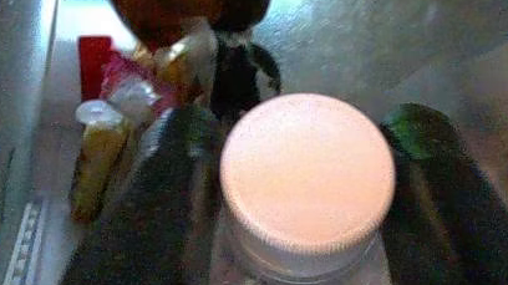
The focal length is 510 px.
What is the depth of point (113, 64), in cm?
45.2
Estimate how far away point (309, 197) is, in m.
0.079
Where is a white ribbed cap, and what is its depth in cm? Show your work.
Position in the image: (308, 176)
Endpoints: (277, 97), (342, 264)
Apparent span = sqrt((342 - 277)^2 + (264 - 97)^2) = 179 px
Actual span: about 3.0 cm
Distance from the camera = focal length * actual span / apparent span = 510 * 3.0 / 179 = 8.5 cm
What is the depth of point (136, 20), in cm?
33.6
